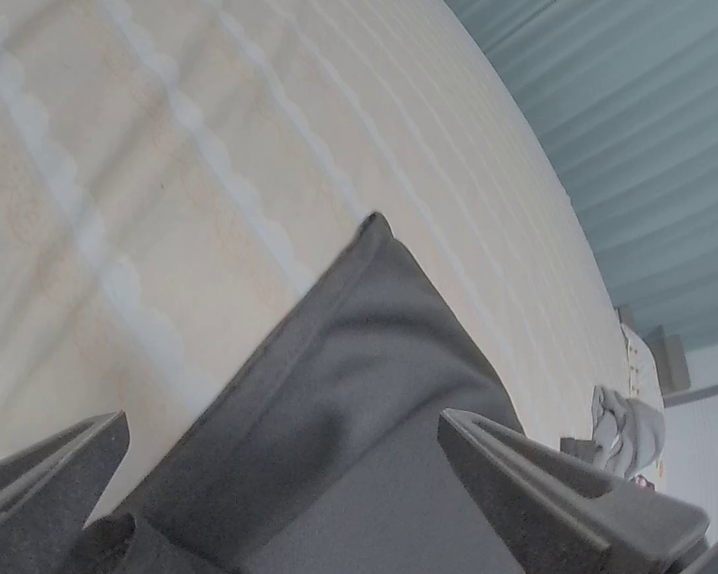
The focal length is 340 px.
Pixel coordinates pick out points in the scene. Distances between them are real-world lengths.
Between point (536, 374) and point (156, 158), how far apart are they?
42.2 cm

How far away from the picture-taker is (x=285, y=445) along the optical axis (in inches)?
5.54

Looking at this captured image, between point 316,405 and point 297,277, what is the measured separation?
0.07 m

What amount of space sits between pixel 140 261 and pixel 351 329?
0.11m

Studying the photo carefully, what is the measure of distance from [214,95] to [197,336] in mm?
135

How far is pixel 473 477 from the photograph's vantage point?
0.283 feet

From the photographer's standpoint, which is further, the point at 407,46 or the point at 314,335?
the point at 407,46

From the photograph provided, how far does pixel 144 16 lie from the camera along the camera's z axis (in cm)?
14.0

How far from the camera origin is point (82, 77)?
0.11 meters

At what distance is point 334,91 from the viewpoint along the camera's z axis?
25.1 cm

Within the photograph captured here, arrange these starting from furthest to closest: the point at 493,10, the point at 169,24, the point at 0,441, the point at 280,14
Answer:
the point at 493,10, the point at 280,14, the point at 169,24, the point at 0,441

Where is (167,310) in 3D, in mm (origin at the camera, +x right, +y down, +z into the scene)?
(-75, 10, 123)

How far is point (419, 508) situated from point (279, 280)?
0.16m

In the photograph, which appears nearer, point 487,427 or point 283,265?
point 487,427

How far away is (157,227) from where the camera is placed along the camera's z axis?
0.416ft

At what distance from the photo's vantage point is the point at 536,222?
0.58 meters

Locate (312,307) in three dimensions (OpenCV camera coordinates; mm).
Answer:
(-23, 11, 174)

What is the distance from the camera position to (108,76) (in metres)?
0.12

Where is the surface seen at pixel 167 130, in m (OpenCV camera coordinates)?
(-0.091, -0.076, 0.139)

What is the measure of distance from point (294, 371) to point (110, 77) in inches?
6.74

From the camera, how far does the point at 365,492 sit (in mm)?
165

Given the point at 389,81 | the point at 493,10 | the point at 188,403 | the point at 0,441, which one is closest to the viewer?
the point at 0,441
